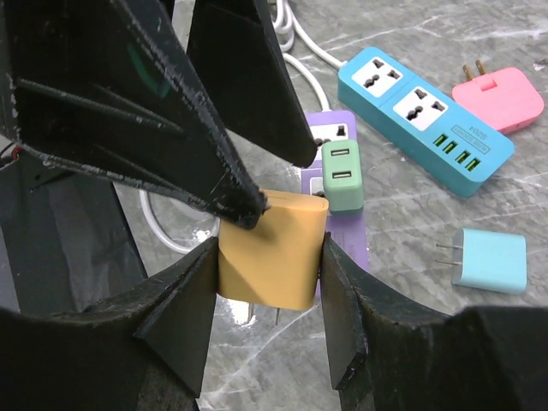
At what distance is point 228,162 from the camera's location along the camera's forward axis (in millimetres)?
101

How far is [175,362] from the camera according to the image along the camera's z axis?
0.283ft

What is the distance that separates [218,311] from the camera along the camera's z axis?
285mm

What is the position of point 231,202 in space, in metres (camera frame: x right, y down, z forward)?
(-0.016, 0.000, 0.108)

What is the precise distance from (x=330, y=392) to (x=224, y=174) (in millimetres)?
219

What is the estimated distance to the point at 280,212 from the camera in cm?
12.4

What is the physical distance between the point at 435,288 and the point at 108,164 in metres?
0.249

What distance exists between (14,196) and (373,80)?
38.5 cm

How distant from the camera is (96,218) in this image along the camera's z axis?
0.332 metres

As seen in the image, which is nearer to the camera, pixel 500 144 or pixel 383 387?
pixel 383 387

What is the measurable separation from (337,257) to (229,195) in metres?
0.043

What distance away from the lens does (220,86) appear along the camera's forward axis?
16.1 centimetres

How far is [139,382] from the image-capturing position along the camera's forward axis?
0.223 ft

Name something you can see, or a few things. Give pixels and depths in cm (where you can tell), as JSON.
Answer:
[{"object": "pink plug", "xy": [497, 98], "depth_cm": 29.2}, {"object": "purple power strip", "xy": [341, 235]}, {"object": "teal power strip", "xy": [424, 107], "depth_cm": 28.5}, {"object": "light blue charger", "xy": [488, 259], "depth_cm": 23.9}, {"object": "green USB adapter", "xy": [342, 175], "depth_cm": 22.5}, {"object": "yellow charger plug", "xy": [272, 257], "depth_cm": 12.8}]

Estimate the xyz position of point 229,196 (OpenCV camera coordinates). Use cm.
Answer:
(-1.6, -0.2, 10.7)

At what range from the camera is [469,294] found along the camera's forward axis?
0.259 metres

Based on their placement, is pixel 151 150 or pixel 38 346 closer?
pixel 38 346

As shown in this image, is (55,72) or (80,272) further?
(80,272)
